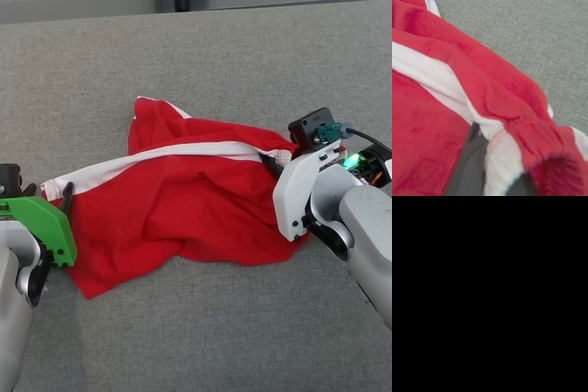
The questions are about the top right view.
What is the depth value of pixel (511, 154)? Answer: 0.069m
What is the depth value of pixel (501, 20)? Answer: 0.163m
What is the depth value of pixel (561, 104)? Answer: 0.129m
What is the depth value of pixel (539, 73)? Answer: 0.139m
What is the depth value of pixel (572, 69)? Answer: 0.140m
